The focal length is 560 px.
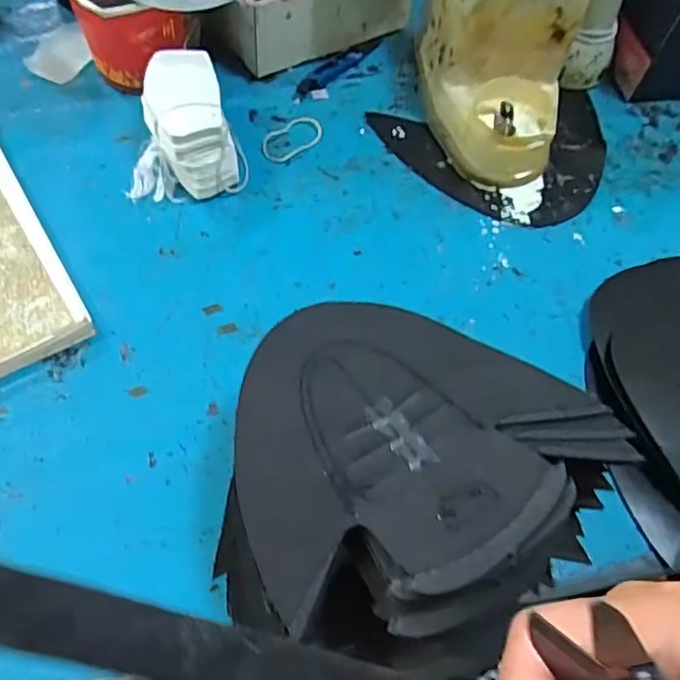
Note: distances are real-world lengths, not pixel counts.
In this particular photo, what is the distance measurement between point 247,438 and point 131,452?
4.41 inches

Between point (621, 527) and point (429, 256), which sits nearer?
point (621, 527)

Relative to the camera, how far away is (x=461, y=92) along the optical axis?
1.676 ft

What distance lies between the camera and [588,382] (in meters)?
0.415

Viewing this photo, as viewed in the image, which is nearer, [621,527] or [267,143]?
[621,527]

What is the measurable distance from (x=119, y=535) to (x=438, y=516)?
0.195m

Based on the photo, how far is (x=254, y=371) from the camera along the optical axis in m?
0.310

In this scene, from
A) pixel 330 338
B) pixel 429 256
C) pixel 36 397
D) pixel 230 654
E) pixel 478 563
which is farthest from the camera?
pixel 429 256

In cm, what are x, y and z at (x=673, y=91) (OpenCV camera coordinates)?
(30.9, -22.6, 59.8)

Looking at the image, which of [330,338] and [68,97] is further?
[68,97]

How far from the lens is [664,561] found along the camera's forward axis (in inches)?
13.59

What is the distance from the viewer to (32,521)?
1.048 feet

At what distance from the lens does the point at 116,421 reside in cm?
36.3

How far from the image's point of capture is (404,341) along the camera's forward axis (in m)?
0.327

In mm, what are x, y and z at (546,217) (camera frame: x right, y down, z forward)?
(165, -95, 496)

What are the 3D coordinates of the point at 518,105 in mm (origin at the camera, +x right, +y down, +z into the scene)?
(145, -189, 517)

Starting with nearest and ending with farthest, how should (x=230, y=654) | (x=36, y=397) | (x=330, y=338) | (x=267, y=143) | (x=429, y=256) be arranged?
1. (x=230, y=654)
2. (x=330, y=338)
3. (x=36, y=397)
4. (x=429, y=256)
5. (x=267, y=143)

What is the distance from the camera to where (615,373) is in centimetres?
39.6

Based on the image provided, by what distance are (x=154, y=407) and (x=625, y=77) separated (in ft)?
1.708

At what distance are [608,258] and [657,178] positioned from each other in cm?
11.0

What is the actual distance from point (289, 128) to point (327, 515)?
37.8 cm

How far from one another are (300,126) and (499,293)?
23.3 centimetres

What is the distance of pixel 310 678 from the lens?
10.4 centimetres
